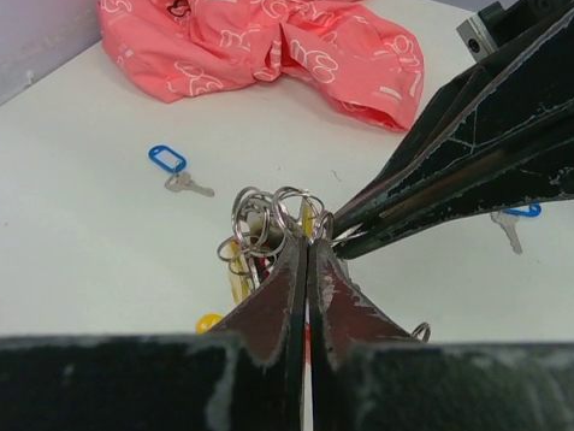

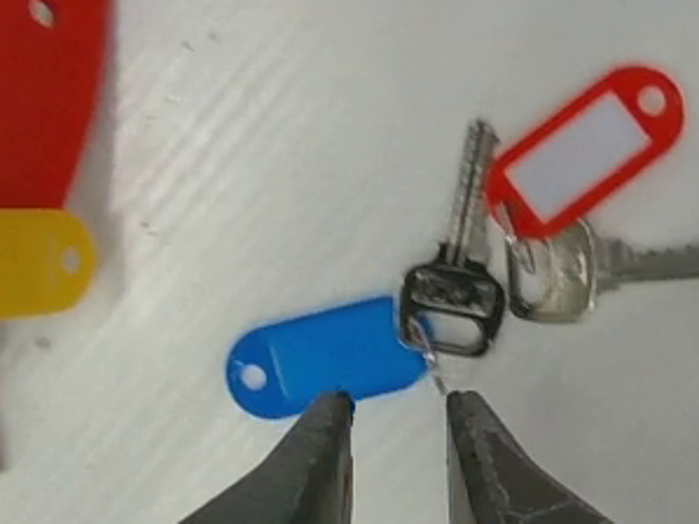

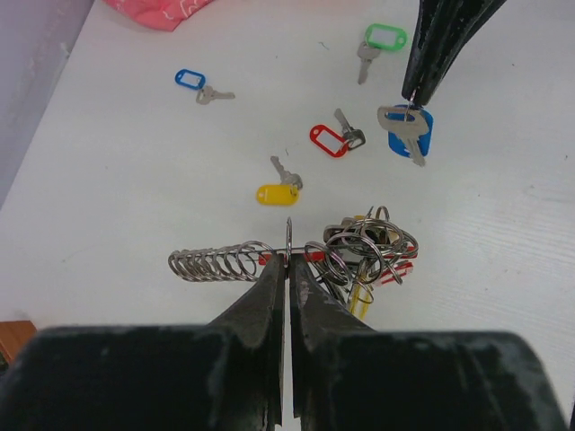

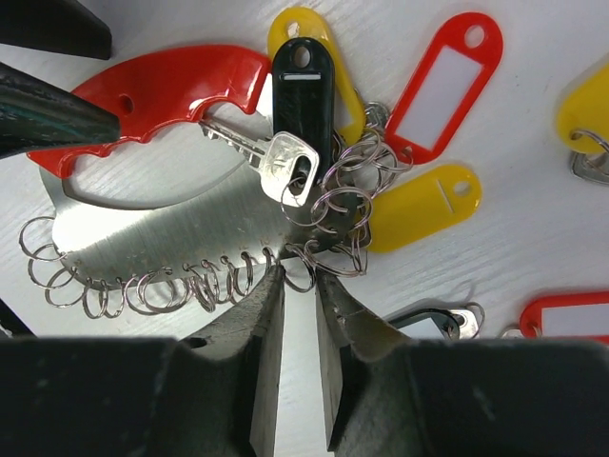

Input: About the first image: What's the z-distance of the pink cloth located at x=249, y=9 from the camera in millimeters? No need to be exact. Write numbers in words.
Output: five hundred forty-eight millimetres
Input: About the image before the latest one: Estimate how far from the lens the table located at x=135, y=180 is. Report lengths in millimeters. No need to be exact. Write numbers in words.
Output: four hundred forty-two millimetres
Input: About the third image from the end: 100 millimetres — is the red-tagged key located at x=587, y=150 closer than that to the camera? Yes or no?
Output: no
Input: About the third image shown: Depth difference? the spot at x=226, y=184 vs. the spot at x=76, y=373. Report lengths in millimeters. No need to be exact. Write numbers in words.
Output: three hundred seventy-four millimetres
